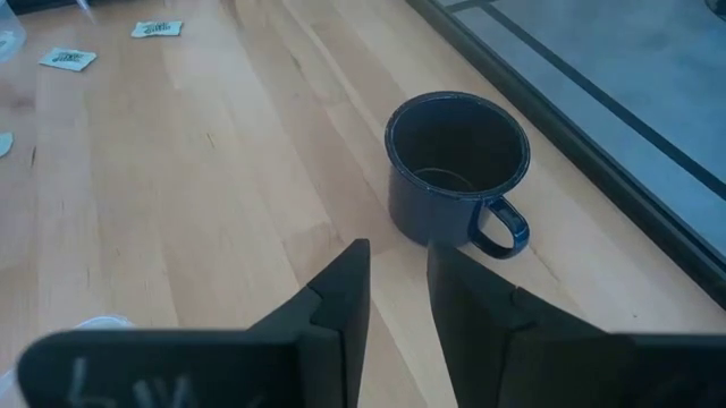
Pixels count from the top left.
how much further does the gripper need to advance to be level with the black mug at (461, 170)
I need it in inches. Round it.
9
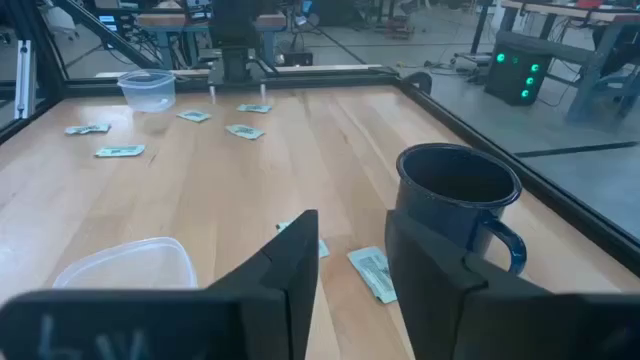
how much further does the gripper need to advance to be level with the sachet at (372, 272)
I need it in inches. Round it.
6
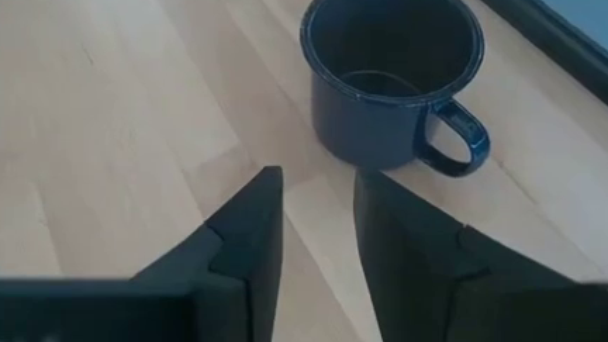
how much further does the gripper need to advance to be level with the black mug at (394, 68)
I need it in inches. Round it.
9
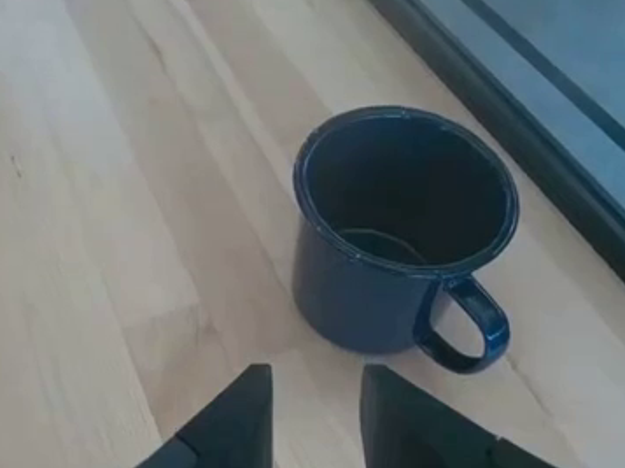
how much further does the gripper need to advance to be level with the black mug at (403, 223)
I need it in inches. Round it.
9
